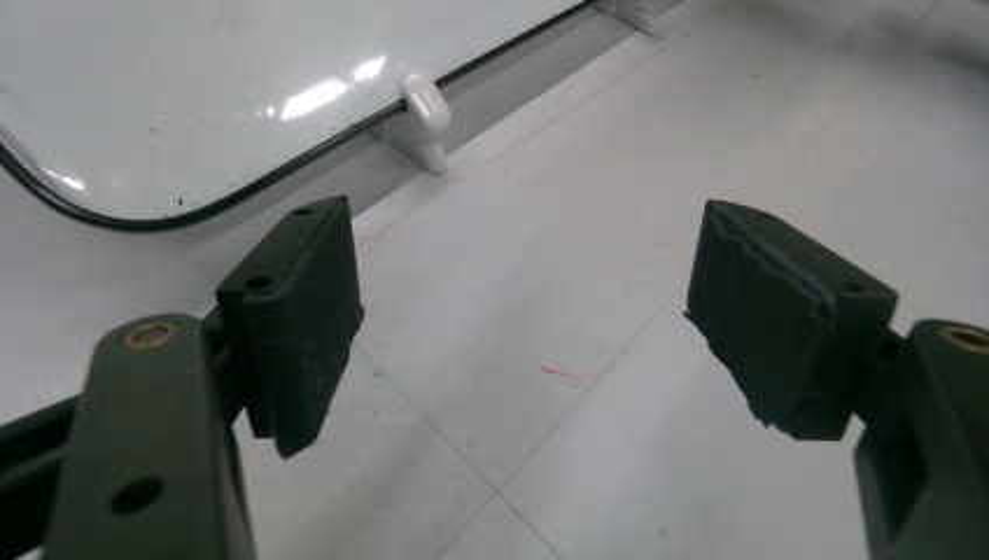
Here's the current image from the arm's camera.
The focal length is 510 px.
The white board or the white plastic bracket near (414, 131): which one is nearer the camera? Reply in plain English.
Closer: the white board
